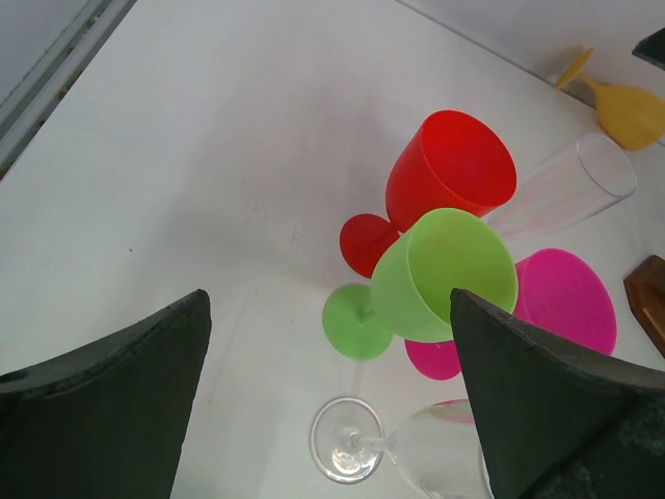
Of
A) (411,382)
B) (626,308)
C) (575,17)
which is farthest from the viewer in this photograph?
(575,17)

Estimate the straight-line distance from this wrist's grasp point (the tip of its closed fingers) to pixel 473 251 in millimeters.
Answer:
169

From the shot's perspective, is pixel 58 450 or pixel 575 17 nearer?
pixel 58 450

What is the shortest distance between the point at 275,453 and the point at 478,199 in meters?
0.263

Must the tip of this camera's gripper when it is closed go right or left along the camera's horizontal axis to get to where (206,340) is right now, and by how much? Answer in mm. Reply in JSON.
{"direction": "left", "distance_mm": 44}

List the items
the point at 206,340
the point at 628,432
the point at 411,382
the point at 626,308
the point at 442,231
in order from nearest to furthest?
the point at 628,432 < the point at 206,340 < the point at 442,231 < the point at 411,382 < the point at 626,308

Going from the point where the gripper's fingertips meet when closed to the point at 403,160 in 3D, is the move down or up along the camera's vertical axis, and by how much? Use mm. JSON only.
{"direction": "up", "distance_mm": 86}

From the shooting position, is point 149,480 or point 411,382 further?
point 411,382

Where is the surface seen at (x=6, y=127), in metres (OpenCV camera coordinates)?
(-0.299, -0.112, 0.364)

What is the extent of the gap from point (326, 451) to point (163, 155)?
1.028 feet

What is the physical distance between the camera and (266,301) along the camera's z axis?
0.374 meters

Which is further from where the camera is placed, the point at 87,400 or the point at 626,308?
the point at 626,308

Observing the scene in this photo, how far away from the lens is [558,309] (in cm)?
29.3

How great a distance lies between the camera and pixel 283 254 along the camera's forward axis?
1.303 ft

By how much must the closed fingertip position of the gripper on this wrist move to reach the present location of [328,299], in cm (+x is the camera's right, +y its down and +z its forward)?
(-0.4, 3.0, 24.6)

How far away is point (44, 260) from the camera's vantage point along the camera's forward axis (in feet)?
1.065

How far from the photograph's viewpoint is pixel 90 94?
39.1 cm

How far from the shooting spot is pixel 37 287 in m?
0.316

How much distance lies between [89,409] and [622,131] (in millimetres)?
805

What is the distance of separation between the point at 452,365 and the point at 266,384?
191 mm

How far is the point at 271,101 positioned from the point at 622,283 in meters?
0.527

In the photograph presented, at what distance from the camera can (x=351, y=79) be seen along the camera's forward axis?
20.45 inches

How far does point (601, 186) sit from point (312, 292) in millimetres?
252

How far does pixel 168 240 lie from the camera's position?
36.4cm

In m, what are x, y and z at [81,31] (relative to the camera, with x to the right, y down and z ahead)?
(-0.273, -0.235, 0.430)

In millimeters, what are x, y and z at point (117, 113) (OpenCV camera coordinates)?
(-213, -134, 393)

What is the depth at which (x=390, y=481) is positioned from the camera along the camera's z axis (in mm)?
352
